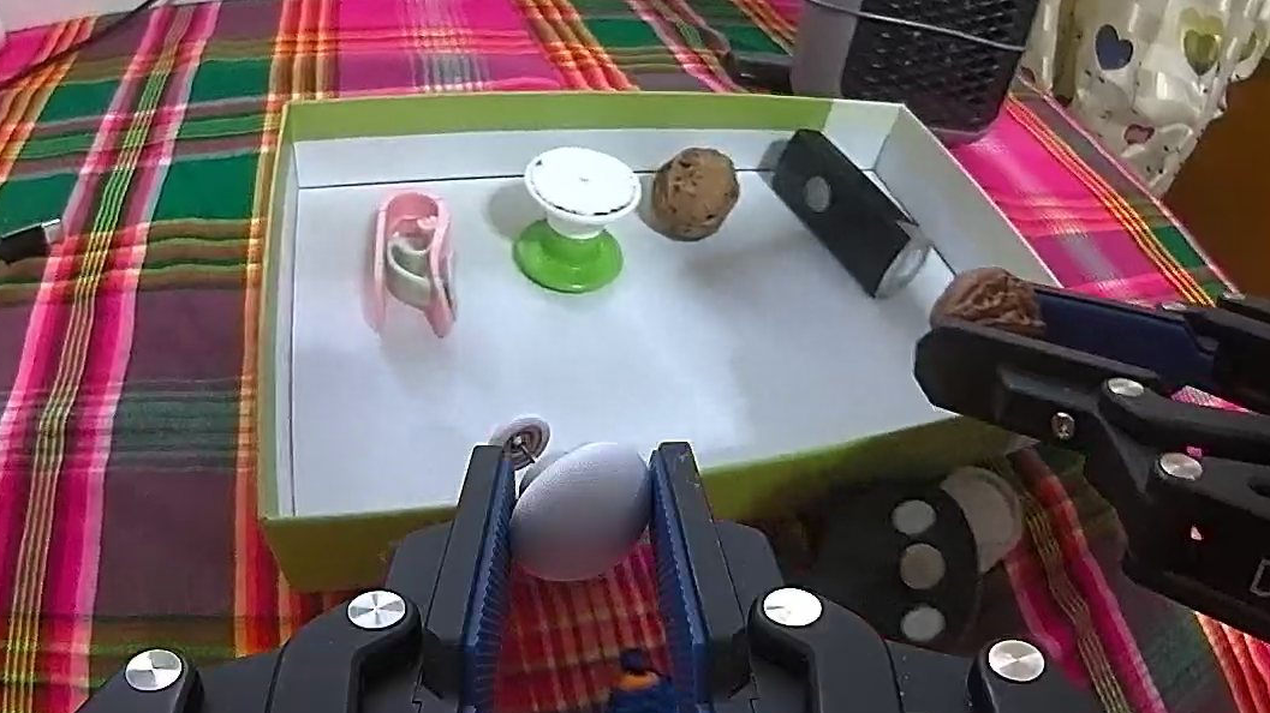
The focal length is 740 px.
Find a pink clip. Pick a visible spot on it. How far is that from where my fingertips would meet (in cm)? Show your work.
Where the fingertips would meet: pixel (577, 470), depth ≈ 13.1 cm
Pink clip: pixel (415, 228), depth ≈ 21.3 cm
Ahead = object depth - fingertip depth = 21.3 - 13.1 = 8.2 cm
Right of the fingertips ≈ -4.8 cm
Down from the fingertips ≈ -4.9 cm
Distance = sqrt(ahead^2 + right^2 + down^2) = sqrt(8.2^2 + (-4.8)^2 + (-4.9)^2) = 10.7 cm
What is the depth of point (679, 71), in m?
0.345
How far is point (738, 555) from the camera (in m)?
0.088
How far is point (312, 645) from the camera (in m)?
0.069
